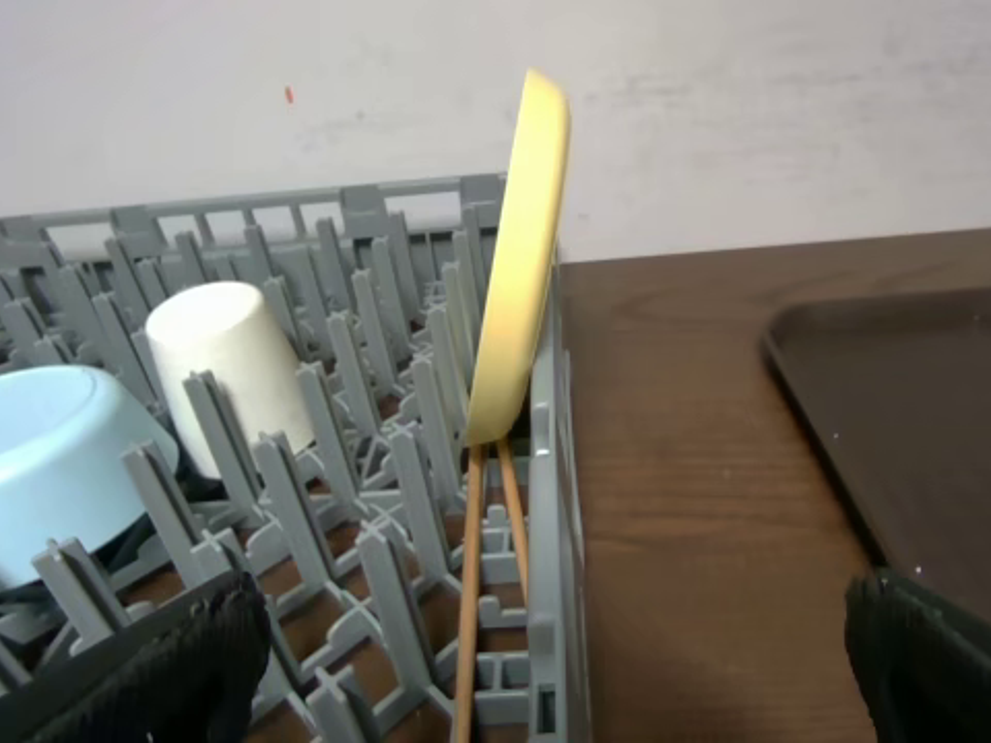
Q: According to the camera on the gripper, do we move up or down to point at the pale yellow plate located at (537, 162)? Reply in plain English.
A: Go up.
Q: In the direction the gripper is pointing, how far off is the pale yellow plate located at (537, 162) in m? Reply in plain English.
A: Still 0.192 m.
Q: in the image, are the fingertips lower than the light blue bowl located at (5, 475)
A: Yes.
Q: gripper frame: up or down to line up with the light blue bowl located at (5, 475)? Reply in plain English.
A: The gripper should go down.
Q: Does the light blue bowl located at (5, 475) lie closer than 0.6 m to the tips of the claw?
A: yes
